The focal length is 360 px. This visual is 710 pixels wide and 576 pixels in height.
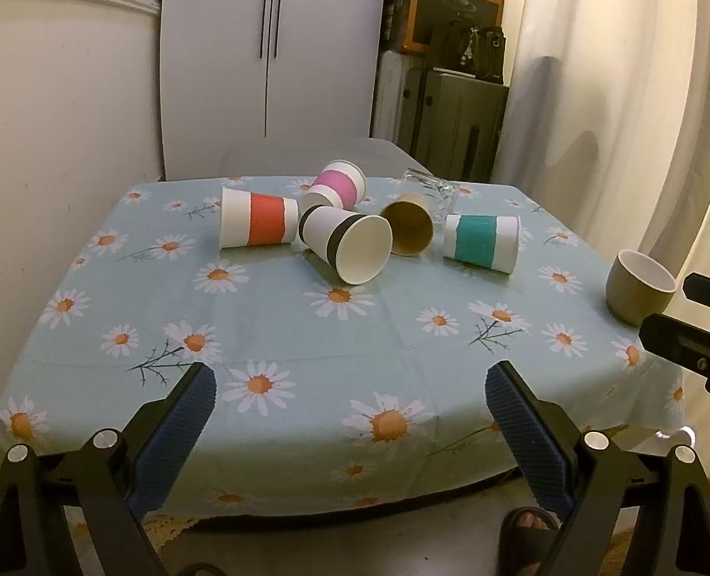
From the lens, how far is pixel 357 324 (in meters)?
0.329

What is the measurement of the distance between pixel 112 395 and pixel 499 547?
0.632 meters

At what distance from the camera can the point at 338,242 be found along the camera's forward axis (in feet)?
1.119

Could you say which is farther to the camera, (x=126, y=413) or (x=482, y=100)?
(x=482, y=100)

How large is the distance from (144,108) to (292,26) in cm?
72.5

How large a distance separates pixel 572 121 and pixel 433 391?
42.28 inches

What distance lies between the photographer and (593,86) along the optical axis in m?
0.799

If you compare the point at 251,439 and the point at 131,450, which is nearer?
the point at 131,450

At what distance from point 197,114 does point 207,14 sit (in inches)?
18.75

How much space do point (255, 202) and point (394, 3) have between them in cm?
140.7

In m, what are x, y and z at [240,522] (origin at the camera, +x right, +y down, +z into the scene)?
(-0.192, 0.401, 0.492)

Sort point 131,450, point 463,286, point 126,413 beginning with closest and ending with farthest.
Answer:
point 131,450, point 126,413, point 463,286

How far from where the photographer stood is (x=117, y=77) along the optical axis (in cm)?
86.1

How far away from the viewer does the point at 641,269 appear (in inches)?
14.31

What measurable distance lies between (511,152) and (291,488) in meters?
1.261

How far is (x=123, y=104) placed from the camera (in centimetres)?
95.4

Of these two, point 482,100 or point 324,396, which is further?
point 482,100

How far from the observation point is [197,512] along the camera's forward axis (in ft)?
0.863

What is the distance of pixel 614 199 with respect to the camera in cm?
82.6

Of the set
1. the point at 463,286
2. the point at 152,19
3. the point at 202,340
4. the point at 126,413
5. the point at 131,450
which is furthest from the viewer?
the point at 152,19

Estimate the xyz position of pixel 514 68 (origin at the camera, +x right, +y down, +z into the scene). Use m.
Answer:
(0.576, -0.781, 1.015)

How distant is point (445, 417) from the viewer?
0.257 m

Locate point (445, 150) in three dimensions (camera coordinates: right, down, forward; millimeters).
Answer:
(333, -502, 1216)
